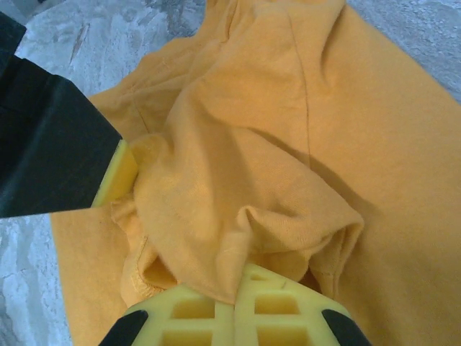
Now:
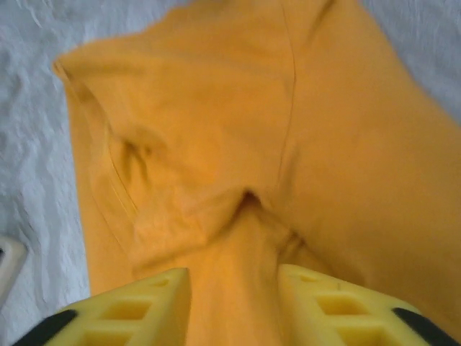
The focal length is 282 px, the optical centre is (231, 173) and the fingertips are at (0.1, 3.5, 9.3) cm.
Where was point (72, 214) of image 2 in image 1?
[59, 314]
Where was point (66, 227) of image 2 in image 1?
[55, 333]
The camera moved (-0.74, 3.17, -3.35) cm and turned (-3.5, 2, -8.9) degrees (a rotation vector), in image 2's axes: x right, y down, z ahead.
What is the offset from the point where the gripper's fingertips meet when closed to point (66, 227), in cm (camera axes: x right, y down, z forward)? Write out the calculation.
Same point in image 1: (55, 333)
Lens distortion: small
With the camera's turn undone = (55, 333) rotated by (3.5, -2, 8.9) degrees = (25, 285)
Parallax in y = 285 - 227 = 58 px
Pixels from centre = 285 - 173 = 112 px
Depth = (focal length * move down - pixels from centre * move ahead) / parallax = (282 * 3.17 - 112 * (-3.35)) / 58 = (893.94 - (-375.2)) / 58 = 1269.14 / 58 = 21.9 cm
Right of the camera = (x - centre x) * depth / focal length = (66 - 231) * 21.9 / 282 = -12.8 cm
Down from the camera = (y - centre y) * depth / focal length = (227 - 173) * 21.9 / 282 = 4.2 cm
From the fingertips = (right, down, depth) - fingertips = (-12.8, 4.2, 21.9) - (0.1, 3.5, 9.3) = (-12.9, 0.7, 12.6) cm
Is that point where the fingertips would close? no
